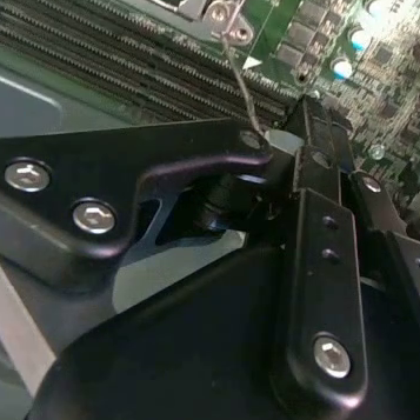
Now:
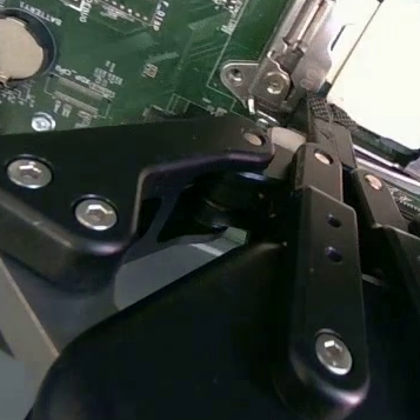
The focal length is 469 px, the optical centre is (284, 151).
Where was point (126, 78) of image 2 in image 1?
out of view
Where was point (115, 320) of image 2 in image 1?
on the gripper
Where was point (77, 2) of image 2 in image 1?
out of view
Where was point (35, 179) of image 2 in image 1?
on the gripper
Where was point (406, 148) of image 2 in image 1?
out of view
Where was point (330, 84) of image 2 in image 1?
out of view
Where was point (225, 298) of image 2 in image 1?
on the gripper
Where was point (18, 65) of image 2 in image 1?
out of view
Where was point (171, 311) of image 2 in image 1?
on the gripper
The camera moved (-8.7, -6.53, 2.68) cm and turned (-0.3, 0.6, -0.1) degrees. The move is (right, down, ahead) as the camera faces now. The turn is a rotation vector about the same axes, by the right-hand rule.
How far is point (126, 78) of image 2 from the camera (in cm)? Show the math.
Same point in image 1: out of view, so can't triangulate
Depth ≈ 15.5 cm
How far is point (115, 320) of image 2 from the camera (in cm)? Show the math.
Same point in image 1: it moves with the camera, so can't triangulate
Depth ≈ 6.1 cm
